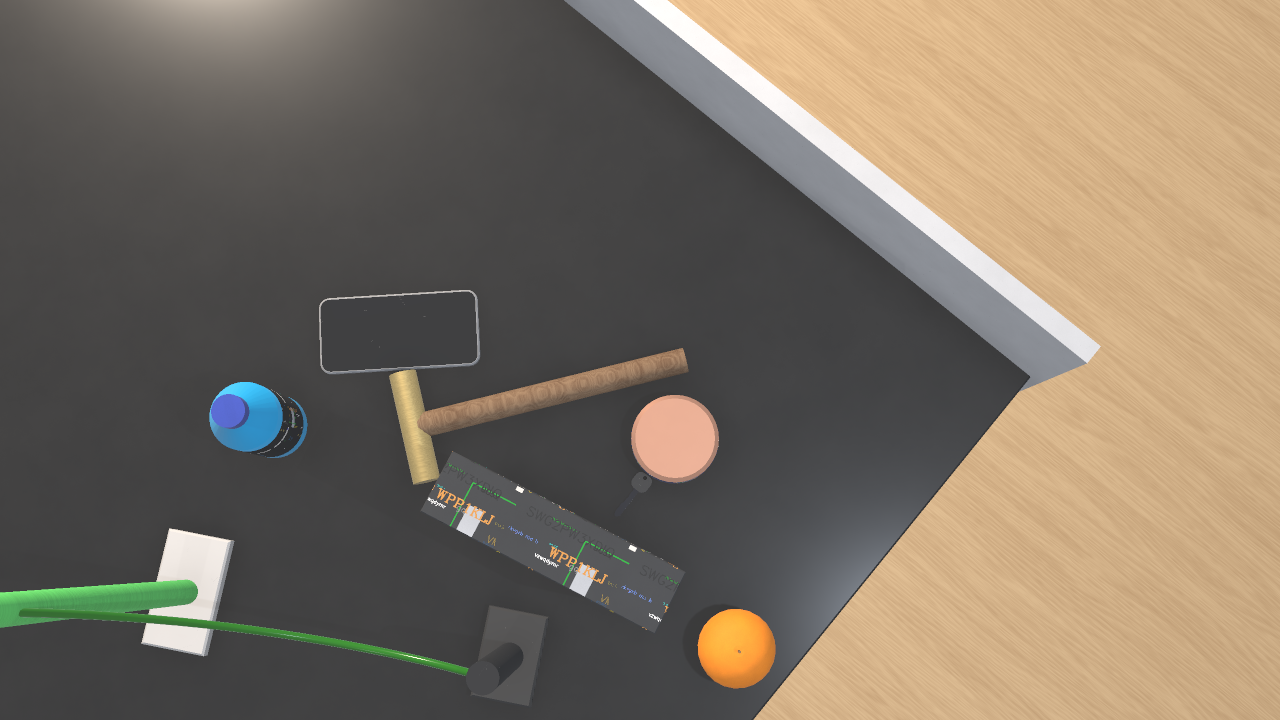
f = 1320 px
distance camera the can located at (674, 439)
1.27 m

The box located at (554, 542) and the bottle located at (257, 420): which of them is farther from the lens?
the bottle

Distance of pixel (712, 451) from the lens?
1.27 m

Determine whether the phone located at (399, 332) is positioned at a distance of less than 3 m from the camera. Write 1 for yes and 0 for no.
1

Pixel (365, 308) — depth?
1.32 m

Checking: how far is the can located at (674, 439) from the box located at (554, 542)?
0.30 m

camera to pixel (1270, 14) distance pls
2.21 m

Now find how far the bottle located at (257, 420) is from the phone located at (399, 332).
0.18 m

